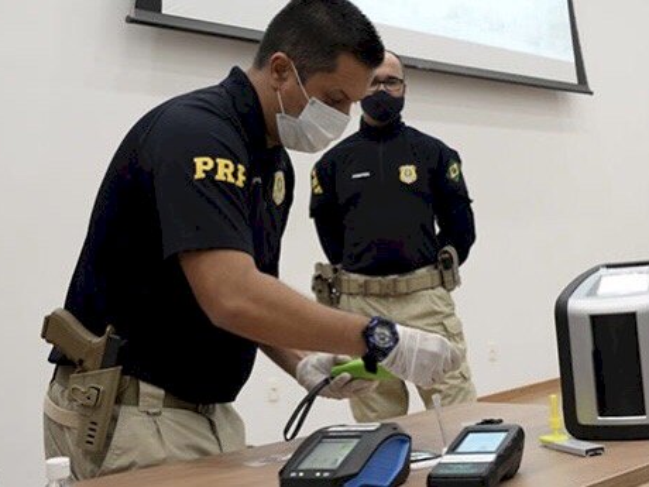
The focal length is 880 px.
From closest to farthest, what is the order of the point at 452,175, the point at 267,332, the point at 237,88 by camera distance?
the point at 267,332
the point at 237,88
the point at 452,175

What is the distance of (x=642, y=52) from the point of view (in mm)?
6521

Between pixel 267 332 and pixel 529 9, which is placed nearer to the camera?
pixel 267 332

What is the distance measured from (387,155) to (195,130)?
5.05 ft

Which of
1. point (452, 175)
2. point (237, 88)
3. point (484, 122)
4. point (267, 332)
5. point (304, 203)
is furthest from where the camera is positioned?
point (484, 122)

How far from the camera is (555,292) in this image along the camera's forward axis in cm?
549

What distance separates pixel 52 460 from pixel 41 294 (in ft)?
7.42

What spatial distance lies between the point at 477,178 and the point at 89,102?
2.38 meters

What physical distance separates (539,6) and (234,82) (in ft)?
14.3

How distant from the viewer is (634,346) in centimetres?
126

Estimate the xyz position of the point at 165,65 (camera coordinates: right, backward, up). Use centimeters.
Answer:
(-65, -364, 73)

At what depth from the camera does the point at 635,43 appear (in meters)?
6.46

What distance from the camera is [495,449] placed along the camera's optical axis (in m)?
1.05

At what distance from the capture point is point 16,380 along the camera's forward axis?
3.14m

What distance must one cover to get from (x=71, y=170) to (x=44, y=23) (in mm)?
545

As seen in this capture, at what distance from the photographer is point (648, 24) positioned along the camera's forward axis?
261 inches

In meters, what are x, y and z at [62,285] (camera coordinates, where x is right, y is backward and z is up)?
(-0.97, -3.30, -0.16)

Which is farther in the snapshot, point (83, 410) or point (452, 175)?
point (452, 175)

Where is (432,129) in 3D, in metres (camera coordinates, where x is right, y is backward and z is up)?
(0.58, -4.73, 0.61)

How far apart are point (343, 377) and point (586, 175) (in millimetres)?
4804

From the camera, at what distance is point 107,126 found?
3459 millimetres

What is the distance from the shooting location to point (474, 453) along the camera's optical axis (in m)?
1.05

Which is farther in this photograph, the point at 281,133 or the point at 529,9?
the point at 529,9
